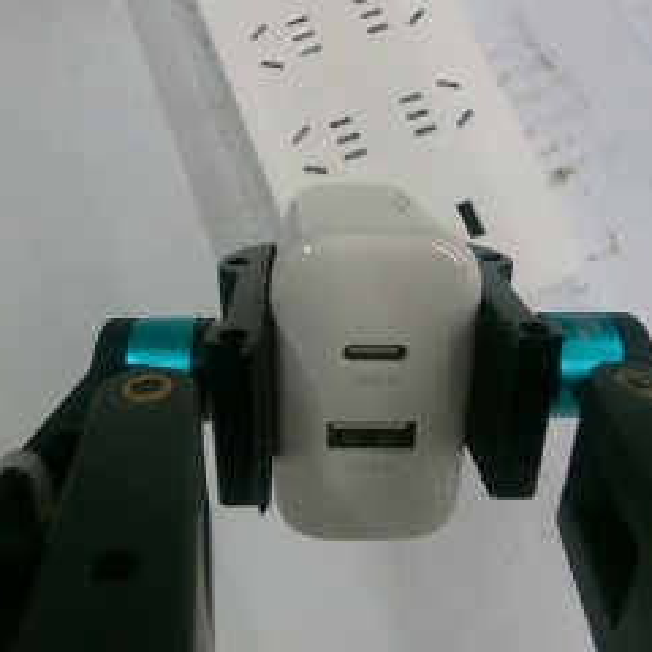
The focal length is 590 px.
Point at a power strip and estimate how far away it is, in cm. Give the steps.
Pixel: (365, 91)
Edges: (272, 195), (496, 83)
Span in the image = sqrt((496 - 272)^2 + (195 - 83)^2) = 250 px
Physical span ≈ 8.6 cm
Depth = focal length * physical span / span in the image = 590 * 8.6 / 250 = 20.3 cm
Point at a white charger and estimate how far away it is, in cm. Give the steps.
Pixel: (373, 297)
Edges: (278, 362), (471, 362)
Span in the image = 471 - 278 = 193 px
Physical span ≈ 3.1 cm
Depth = focal length * physical span / span in the image = 590 * 3.1 / 193 = 9.5 cm
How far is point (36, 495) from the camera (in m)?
0.069
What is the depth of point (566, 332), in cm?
8.8
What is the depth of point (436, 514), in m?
0.104
